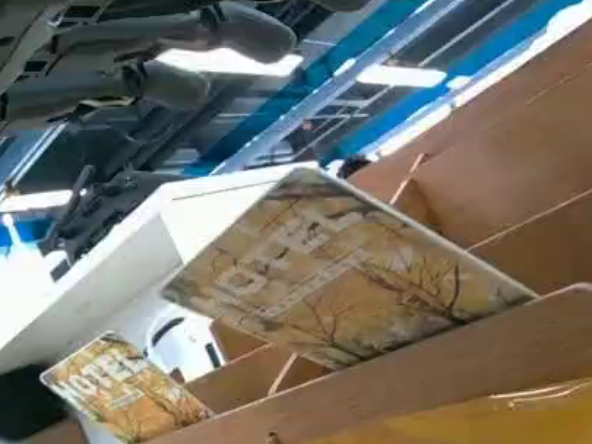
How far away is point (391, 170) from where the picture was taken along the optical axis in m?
0.287

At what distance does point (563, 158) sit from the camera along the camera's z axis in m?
0.242

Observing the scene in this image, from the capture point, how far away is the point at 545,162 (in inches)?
9.67

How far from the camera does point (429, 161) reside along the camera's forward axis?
0.274 meters
